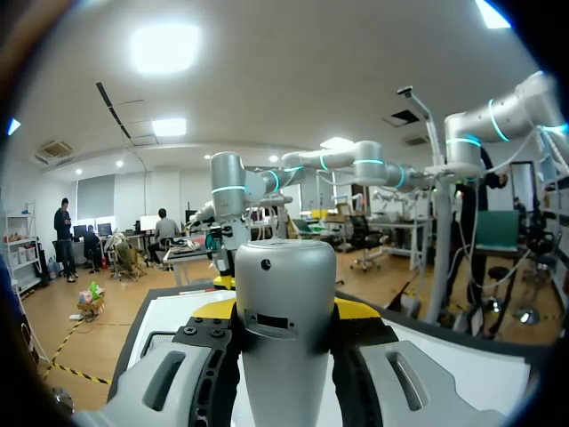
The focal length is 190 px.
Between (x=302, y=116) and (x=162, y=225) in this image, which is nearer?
(x=302, y=116)

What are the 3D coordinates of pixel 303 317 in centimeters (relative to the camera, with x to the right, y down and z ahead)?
(0.6, 4.1, 7.3)

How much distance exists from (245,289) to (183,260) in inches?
59.79

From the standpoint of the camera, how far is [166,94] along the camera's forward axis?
1.623m

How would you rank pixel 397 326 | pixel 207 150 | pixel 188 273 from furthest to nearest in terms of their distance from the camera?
pixel 207 150, pixel 188 273, pixel 397 326

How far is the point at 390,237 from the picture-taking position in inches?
141.59

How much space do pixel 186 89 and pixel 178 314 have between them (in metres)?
2.457

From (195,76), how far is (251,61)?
2.205 ft

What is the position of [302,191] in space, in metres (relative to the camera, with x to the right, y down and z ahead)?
(0.384, -0.809, 5.259)

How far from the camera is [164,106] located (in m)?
1.853

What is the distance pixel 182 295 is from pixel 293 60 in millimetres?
2216

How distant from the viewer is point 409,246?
9.886 ft

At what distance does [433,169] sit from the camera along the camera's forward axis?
2.384 ft

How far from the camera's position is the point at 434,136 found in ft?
2.350

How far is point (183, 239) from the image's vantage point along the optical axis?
1.581 meters

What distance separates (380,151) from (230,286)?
734 mm

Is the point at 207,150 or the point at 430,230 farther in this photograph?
the point at 207,150

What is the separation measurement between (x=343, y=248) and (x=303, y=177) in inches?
142.28

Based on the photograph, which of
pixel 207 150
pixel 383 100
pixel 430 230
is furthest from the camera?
pixel 207 150

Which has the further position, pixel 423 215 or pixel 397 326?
pixel 423 215

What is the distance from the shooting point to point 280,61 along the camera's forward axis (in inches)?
58.34

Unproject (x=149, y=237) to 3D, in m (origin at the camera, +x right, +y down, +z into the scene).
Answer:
(-3.407, 0.407, 3.682)

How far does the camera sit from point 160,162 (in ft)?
12.212
